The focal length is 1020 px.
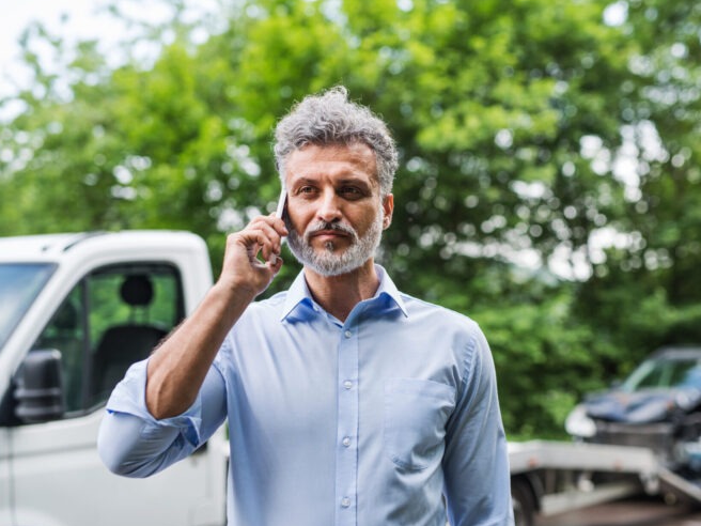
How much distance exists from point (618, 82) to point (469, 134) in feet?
17.6

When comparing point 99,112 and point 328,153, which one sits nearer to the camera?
point 328,153

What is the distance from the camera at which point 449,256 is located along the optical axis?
15.2 meters

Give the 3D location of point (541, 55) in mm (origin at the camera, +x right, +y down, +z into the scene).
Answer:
(3144, -3428, 16677)

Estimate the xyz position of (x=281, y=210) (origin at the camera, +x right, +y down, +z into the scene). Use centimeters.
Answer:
(-15, -11, 217)

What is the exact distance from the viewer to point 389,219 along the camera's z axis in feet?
7.89

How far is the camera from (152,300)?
5077 millimetres

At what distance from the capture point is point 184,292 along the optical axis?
16.9ft

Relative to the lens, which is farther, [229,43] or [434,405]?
[229,43]

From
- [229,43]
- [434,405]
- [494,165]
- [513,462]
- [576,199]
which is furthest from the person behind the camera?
[229,43]

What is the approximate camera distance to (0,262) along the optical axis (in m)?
4.88

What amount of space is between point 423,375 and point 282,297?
399mm

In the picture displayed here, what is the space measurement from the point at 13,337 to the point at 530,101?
11033 millimetres

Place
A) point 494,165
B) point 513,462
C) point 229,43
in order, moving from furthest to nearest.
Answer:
point 229,43 > point 494,165 > point 513,462

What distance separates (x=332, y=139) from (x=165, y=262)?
305 cm

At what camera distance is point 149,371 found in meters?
1.96

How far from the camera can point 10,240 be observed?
5.31 meters

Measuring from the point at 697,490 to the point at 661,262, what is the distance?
10592 mm

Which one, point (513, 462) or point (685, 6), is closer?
point (513, 462)

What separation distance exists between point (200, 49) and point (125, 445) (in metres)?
18.7

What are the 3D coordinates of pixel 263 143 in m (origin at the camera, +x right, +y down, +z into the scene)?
(-1.16, -1.60, 13.76)

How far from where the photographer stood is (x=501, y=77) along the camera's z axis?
15.1 m

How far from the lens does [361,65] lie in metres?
13.8
